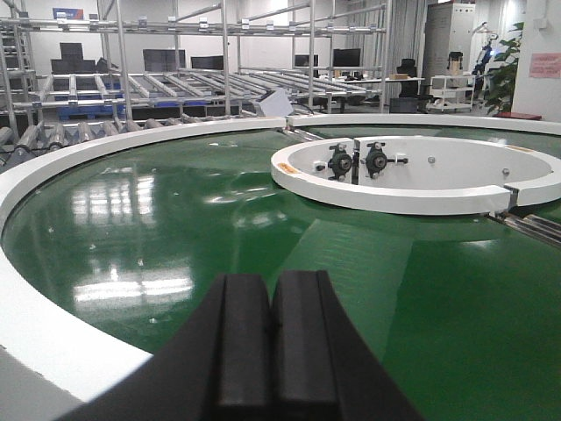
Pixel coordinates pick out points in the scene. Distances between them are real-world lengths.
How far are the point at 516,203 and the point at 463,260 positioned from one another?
0.802ft

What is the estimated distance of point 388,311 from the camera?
448mm

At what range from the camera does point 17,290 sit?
41.3cm

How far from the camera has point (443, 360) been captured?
0.375 m

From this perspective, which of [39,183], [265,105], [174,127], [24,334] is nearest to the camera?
[24,334]

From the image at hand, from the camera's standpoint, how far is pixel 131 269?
1.773ft

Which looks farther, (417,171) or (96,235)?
(417,171)

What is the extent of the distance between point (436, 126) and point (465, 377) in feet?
4.609

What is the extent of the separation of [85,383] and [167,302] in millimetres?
173

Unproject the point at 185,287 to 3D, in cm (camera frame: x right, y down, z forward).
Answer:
(-10.3, 10.9, 49.8)

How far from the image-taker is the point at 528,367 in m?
0.365

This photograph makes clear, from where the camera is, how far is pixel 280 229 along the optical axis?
0.669 m

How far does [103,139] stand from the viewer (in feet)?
4.019

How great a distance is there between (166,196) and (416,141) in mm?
726

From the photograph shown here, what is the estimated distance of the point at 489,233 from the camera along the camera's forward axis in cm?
64.6

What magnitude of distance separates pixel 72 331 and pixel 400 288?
0.336 meters

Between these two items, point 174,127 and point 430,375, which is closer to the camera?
point 430,375

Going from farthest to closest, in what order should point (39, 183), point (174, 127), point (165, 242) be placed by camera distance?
point (174, 127), point (39, 183), point (165, 242)

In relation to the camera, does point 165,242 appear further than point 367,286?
Yes

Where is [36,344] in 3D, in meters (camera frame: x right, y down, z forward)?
(-0.183, 0.116, 0.334)

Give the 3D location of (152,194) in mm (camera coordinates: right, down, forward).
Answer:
(-239, 3, 845)

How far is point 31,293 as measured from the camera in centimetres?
40.8

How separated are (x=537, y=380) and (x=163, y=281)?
0.380 m
